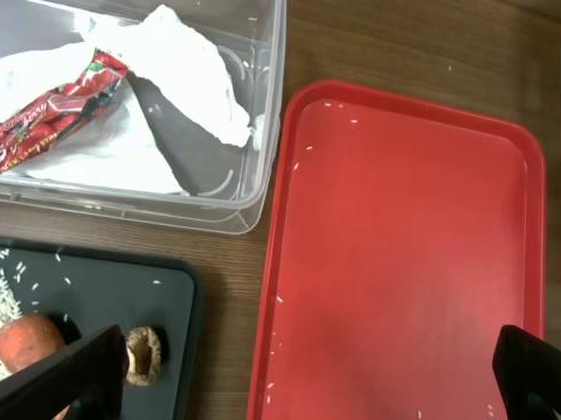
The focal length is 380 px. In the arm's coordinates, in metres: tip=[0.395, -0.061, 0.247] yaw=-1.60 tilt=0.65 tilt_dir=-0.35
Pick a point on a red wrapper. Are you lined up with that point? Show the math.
Red wrapper: pixel (5, 144)
Where the gripper would land if lowered straight down: (244, 291)
Gap right in the image ~ -0.181 m
Gap up in the image ~ 0.109 m
Image right, in the arm's axes = (cos(yaw), sin(yaw)) = (cos(-1.60), sin(-1.60)) = (-0.029, -1.000)
Image up, in the arm's axes = (-sin(yaw), cos(yaw)) = (1.000, -0.029)
Move = gap right * image right + gap up * image up = -0.181 * (-0.029, -1.000) + 0.109 * (1.000, -0.029) = (0.114, 0.178) m
New position = tip + move = (0.395, -0.061) + (0.114, 0.178) = (0.509, 0.117) m
Distance to move = sqrt(0.114**2 + 0.178**2) = 0.211 m
Lined up (within 0.02 m)? 0.211 >= 0.02, so no
